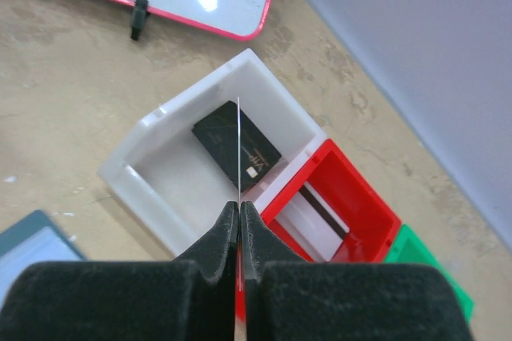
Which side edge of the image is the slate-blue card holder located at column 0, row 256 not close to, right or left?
right
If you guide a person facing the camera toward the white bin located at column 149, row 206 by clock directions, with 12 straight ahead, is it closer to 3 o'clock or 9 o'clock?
3 o'clock
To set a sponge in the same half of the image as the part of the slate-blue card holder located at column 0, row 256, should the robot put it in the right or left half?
left
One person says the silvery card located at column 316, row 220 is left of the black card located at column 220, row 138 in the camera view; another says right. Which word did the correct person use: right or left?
right
